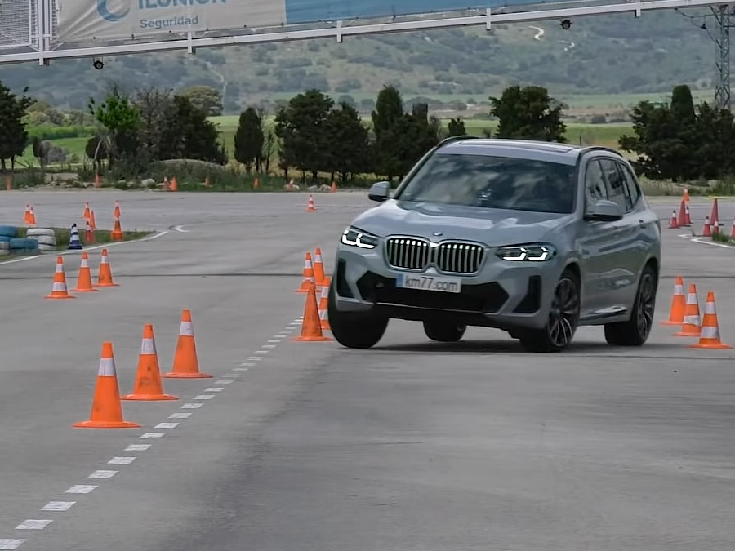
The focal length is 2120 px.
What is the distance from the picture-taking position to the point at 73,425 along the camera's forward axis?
13157 millimetres

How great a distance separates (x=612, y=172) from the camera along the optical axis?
66.9 ft

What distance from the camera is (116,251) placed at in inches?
1632

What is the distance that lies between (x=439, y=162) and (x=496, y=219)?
1474 mm

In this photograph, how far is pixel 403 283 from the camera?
1769cm

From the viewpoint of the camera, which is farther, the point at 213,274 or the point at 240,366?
the point at 213,274

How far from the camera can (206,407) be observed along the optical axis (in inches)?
559

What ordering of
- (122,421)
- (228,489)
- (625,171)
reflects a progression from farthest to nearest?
(625,171) > (122,421) > (228,489)

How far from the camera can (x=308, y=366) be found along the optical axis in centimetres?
1737

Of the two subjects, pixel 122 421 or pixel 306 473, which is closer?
pixel 306 473

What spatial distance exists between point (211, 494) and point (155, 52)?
45.2 metres

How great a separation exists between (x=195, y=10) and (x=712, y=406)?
4128cm

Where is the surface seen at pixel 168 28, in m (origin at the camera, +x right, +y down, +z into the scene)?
(-5.15, -6.39, 54.91)

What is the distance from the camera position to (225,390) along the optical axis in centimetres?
1545

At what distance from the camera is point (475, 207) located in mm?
18583

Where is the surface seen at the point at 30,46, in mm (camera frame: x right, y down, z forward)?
(-8989, -6124, 56650)

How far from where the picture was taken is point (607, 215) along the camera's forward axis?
18787mm

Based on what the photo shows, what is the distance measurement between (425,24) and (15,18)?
1278 centimetres

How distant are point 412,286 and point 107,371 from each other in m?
5.13

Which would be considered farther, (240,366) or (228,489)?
(240,366)

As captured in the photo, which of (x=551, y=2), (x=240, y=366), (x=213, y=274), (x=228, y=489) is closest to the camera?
(x=228, y=489)

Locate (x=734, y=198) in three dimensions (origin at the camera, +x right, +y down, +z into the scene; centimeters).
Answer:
(1335, -279, 7690)

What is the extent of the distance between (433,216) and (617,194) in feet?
9.35
